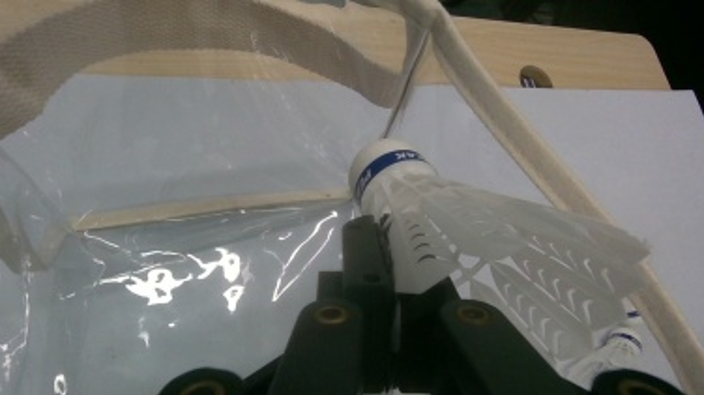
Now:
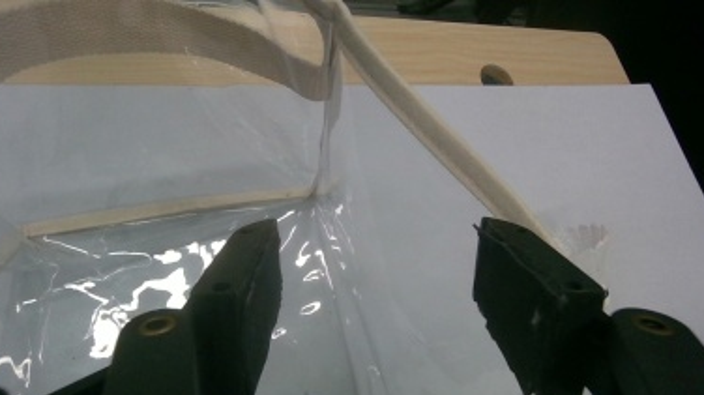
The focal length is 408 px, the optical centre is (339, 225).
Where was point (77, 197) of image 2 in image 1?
[118, 192]
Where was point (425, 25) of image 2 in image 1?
[466, 22]
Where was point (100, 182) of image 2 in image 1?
[140, 177]
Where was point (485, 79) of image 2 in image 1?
[524, 81]
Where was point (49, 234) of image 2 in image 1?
[90, 230]
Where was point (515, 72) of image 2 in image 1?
[555, 74]
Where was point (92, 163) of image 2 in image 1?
[133, 157]
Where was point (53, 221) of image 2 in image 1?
[94, 216]
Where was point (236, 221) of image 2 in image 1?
[276, 221]
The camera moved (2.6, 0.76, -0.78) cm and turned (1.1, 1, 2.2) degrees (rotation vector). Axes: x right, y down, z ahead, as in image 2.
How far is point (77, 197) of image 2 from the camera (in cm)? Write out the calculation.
Same point in image 1: (118, 192)
Lens distortion: small
Without the rotation = (118, 192) rotated by (-1.1, -1, -2.2) degrees = (108, 208)
Shift in x = 108 - 77 = 31 px
Pixels from centre = 108 - 339 = -231 px
Depth = (focal length * move right - pixels from centre * move ahead) / shift = (408 * 2.6 - (-231) * (-0.78)) / 31 = (1060.8 - 180.18) / 31 = 880.62 / 31 = 28.4 cm
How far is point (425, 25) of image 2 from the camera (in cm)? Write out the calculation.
Same point in image 1: (466, 22)
Lens distortion: small
Without the rotation = (466, 22) rotated by (-1.1, -1, -2.2) degrees = (449, 28)
Shift in x = 449 - 425 = 24 px
Pixels from centre = 449 - 339 = 110 px
Depth = (focal length * move right - pixels from centre * move ahead) / shift = (408 * 2.6 - 110 * (-0.78)) / 24 = (1060.8 - (-85.8)) / 24 = 1146.6 / 24 = 47.8 cm
